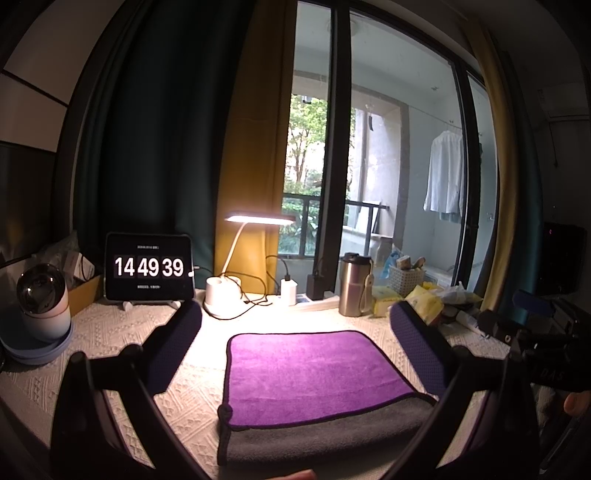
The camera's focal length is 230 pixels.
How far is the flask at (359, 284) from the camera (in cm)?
58.6
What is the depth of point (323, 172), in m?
0.764
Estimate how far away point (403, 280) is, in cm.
61.2
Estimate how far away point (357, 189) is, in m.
2.697
